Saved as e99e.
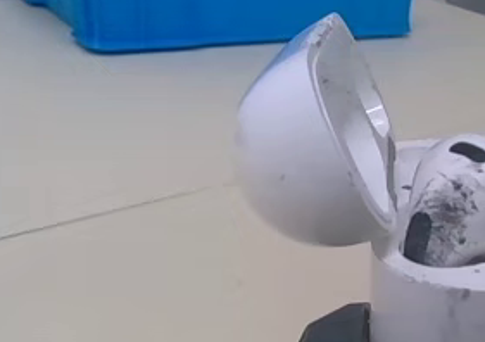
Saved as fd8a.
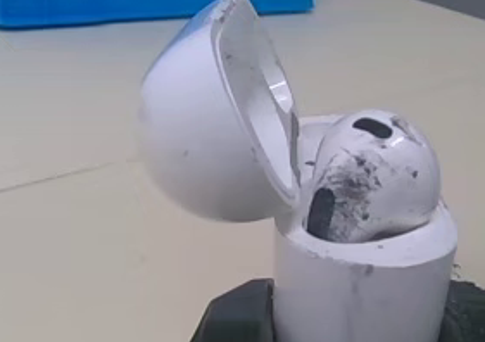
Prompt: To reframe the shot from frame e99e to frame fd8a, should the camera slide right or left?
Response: Right

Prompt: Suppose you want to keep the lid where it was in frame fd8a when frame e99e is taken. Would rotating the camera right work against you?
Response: No

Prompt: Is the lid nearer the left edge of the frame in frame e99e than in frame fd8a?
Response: No

